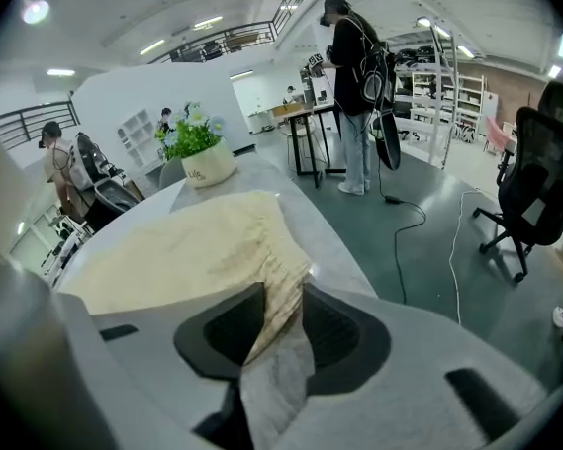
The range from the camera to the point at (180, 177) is 64.3 centimeters.
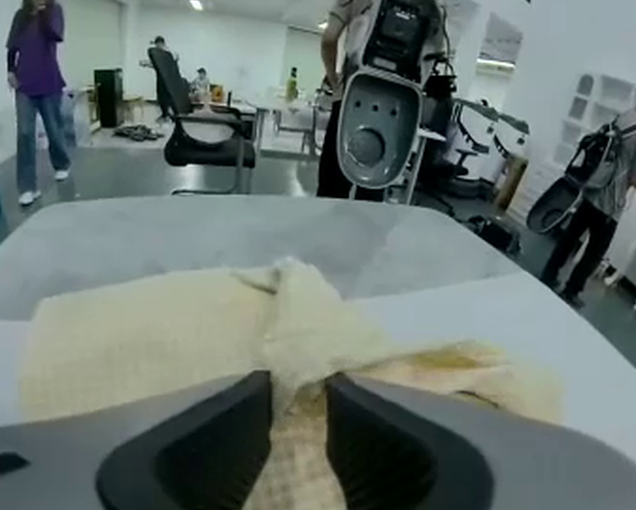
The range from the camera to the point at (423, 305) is 27.7 centimeters.
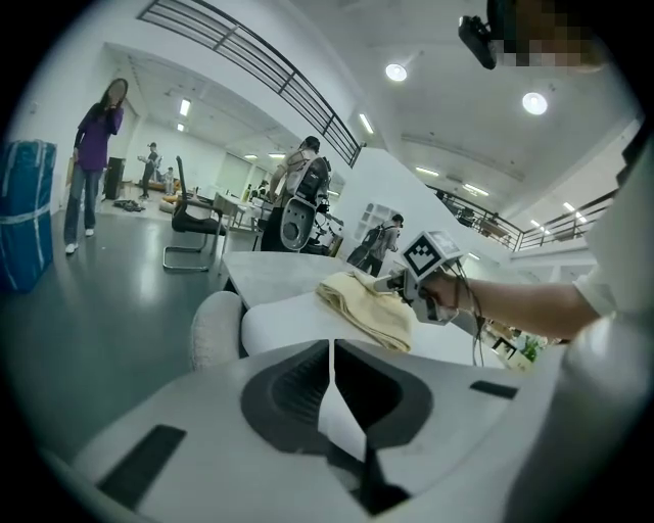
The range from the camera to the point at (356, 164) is 452.6 centimeters.
